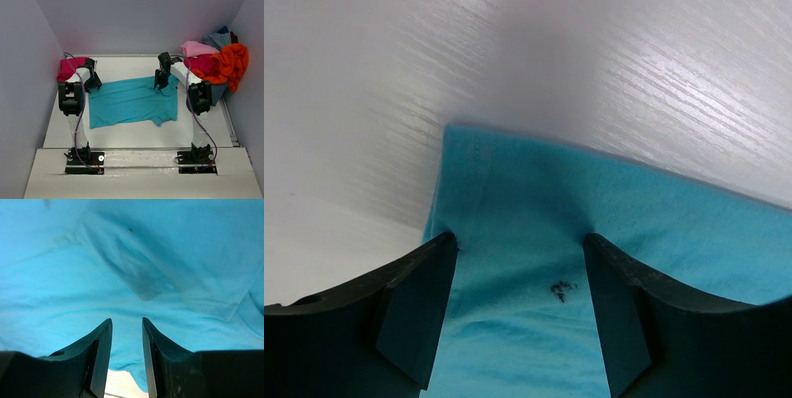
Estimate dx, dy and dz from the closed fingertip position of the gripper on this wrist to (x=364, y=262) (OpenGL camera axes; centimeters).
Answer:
(-7.9, -1.4, -1.5)

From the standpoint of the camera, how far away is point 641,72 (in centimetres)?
11.7

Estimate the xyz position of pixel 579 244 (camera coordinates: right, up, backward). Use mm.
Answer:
(23, -19, -152)

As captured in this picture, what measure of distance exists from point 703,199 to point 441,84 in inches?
4.69

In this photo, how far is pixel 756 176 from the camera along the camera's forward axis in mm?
139

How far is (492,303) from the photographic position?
0.17 meters

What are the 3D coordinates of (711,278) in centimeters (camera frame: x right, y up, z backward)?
(9.4, -3.9, -16.7)

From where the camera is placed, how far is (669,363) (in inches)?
2.44

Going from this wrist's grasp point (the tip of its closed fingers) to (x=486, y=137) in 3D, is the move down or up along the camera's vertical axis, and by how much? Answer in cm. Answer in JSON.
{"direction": "up", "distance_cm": 4.2}

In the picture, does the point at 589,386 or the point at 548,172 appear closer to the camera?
the point at 548,172

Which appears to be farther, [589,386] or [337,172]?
[589,386]

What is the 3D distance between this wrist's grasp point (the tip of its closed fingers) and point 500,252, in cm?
1.1

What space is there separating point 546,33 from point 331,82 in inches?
3.19

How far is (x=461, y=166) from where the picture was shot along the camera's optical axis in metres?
0.13

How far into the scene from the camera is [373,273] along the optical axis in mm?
97

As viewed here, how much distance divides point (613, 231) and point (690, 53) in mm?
76

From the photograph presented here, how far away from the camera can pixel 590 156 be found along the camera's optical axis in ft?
0.43

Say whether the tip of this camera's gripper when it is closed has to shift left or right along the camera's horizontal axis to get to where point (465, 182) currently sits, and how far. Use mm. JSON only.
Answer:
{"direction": "left", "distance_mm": 22}

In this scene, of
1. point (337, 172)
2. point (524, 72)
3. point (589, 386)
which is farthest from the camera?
point (589, 386)

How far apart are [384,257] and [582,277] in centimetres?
10.0

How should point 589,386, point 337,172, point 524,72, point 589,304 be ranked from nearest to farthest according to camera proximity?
point 524,72, point 337,172, point 589,304, point 589,386

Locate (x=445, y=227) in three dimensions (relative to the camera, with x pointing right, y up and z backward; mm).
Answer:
(-39, -11, -147)

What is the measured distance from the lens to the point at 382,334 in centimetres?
8.0

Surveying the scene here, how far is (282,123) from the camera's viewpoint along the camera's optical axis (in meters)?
0.13

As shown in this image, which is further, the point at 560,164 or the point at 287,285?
the point at 287,285

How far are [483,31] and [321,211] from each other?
4.27 inches

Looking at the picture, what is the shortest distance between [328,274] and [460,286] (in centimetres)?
7.1
